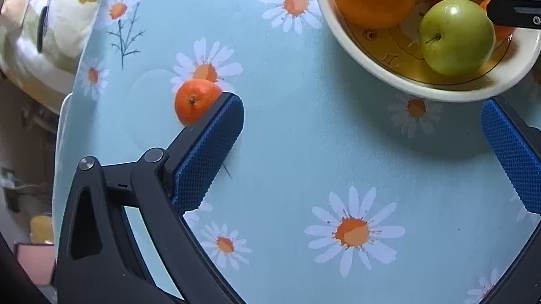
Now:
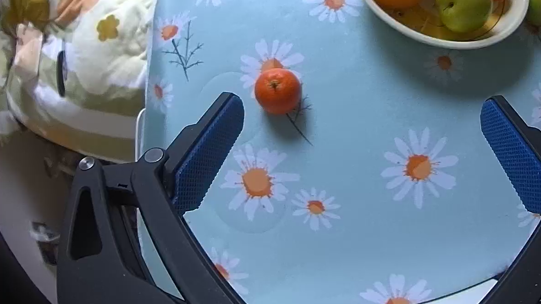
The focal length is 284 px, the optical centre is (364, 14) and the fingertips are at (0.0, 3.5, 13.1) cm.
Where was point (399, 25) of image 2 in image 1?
[357, 53]
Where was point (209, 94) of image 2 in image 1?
[139, 89]
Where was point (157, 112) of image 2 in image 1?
[87, 97]
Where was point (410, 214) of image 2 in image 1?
[332, 281]
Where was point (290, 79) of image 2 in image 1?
[213, 97]
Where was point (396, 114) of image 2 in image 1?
[338, 163]
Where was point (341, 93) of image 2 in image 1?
[276, 123]
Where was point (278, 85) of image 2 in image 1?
[196, 102]
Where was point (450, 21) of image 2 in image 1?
[433, 59]
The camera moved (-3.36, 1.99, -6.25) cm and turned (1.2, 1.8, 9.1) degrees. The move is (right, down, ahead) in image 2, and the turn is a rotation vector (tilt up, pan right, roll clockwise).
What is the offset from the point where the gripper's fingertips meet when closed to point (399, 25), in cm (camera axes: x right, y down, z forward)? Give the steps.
Same point in image 1: (357, 53)
Lens distortion: small
Corrected for the turn = (357, 53) rotated by (-1.2, -1.8, -9.1) degrees = (355, 60)
Shift in x = 355 - 399 = -44 px
Pixels from centre = 355 - 364 = -9 px
Depth = (focal length * move right - pixels from centre * move ahead) / shift = (284 * (-3.36) - (-9) * (-6.25)) / (-44) = (-954.24 - 56.25) / (-44) = -1010.49 / (-44) = 23.0 cm
Right of the camera = (x - centre x) * depth / focal length = (399 - 364) * 23.0 / 284 = 2.8 cm
Down from the camera = (y - centre y) * depth / focal length = (25 - 14) * 23.0 / 284 = 0.9 cm
From the fingertips = (right, down, depth) - fingertips = (2.8, 0.9, 23.0) - (0.0, 3.5, 13.1) = (2.8, -2.6, 9.9) cm
Between the fingers? no
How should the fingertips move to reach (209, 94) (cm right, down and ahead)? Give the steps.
Same point in image 1: (139, 89)
Lens distortion: too large to triangulate
Depth by eye: about 22.4 cm
Right of the camera: about -14.2 cm
Down from the camera: about 7.3 cm
From the fingertips = (right, down, depth) - fingertips = (-14.2, 7.3, 22.4) - (0.0, 3.5, 13.1) = (-14.2, 3.8, 9.3) cm
Between the fingers? no
